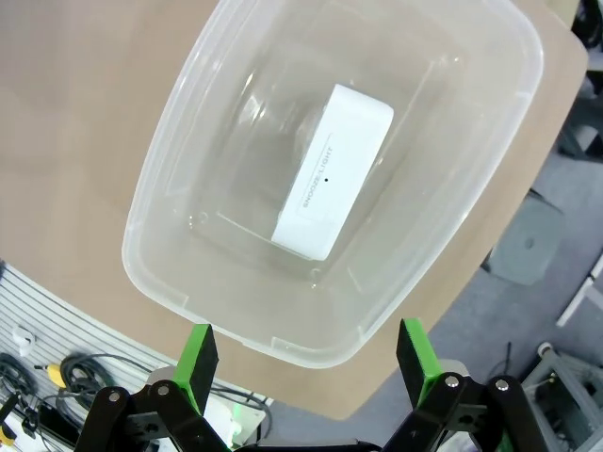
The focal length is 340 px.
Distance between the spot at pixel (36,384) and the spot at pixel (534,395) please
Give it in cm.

The direct distance between the spot at pixel (36,384) and the spot at pixel (534,395) works out to 239.2 cm.

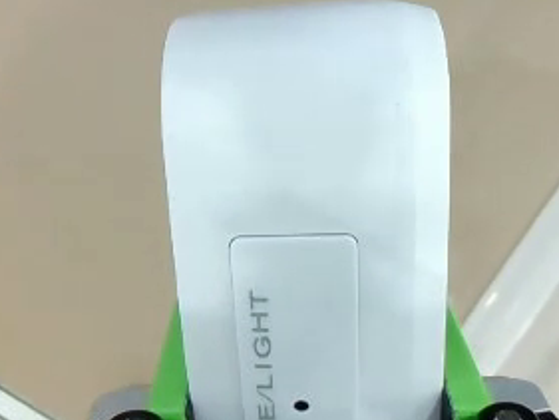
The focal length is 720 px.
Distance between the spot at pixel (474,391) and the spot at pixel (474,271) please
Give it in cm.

The direct distance between the spot at pixel (474,391) and the spot at pixel (474,271) works out to 43.9 cm.

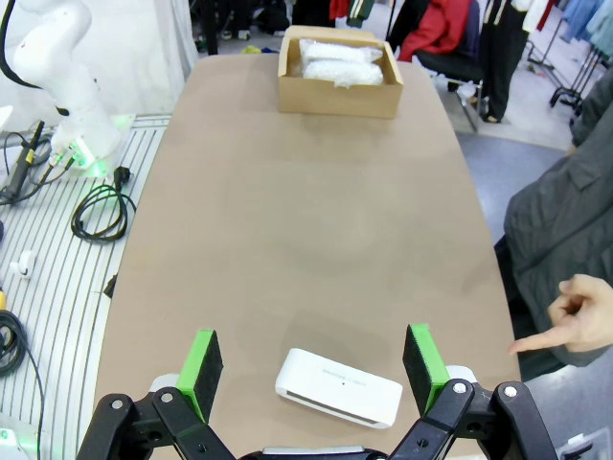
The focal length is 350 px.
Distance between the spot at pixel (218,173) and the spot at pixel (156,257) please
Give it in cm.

The direct distance between the spot at pixel (218,173) and the spot at pixel (156,257) works out to 18.3 cm.

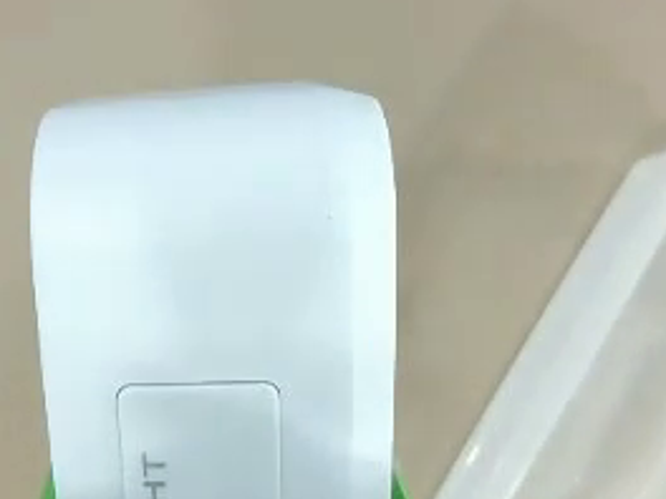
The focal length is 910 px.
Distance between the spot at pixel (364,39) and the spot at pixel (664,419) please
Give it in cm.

The direct distance between the spot at pixel (364,39) and the spot at pixel (664,419) works out to 32.4 cm.

